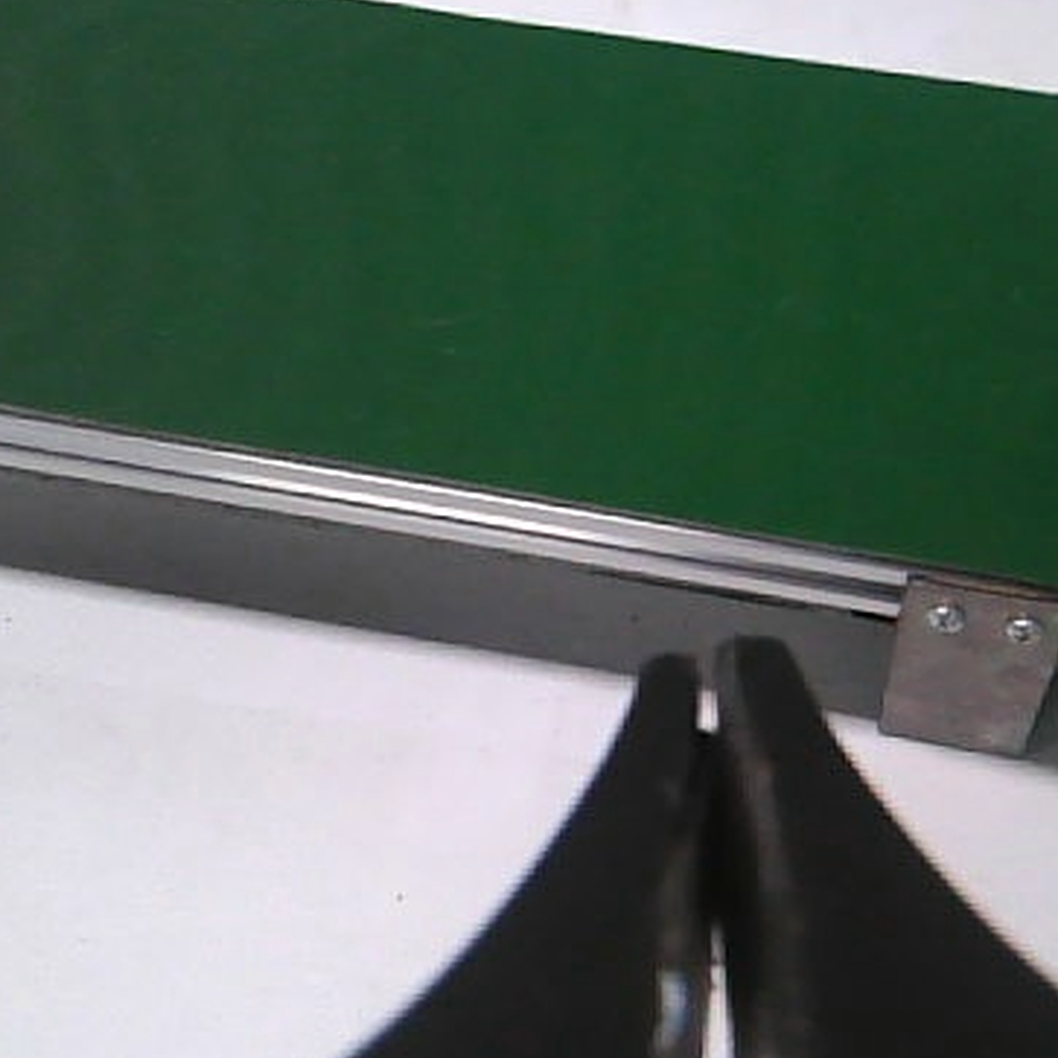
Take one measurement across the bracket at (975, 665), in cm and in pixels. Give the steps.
Real size: about 3.4 cm
Edge pixels: (892, 649), (1052, 681)
Size in the image = sqrt((1052 - 892)^2 + (681 - 649)^2) = 163 px
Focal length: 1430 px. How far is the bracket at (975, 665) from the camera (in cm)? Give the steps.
Distance from the camera = focal length * real size / size in the image = 1430 * 3.4 / 163 = 29.8 cm
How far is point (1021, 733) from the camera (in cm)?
32.4
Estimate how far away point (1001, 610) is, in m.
0.287
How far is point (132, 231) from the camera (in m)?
0.339
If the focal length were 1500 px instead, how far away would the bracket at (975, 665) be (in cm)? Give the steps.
Distance from the camera = focal length * real size / size in the image = 1500 * 3.4 / 163 = 31.3 cm
